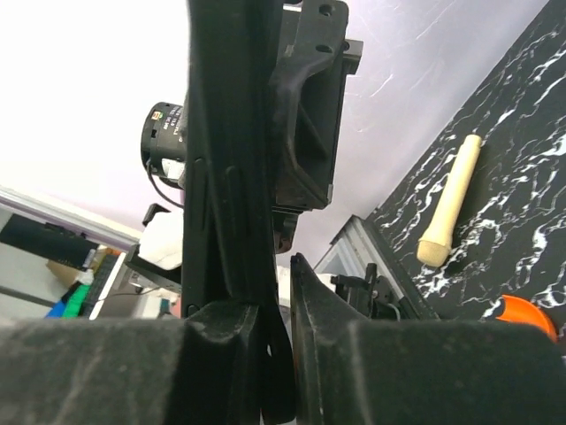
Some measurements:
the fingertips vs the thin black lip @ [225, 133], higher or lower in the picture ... lower
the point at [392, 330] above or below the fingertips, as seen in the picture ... below
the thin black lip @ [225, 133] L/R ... left
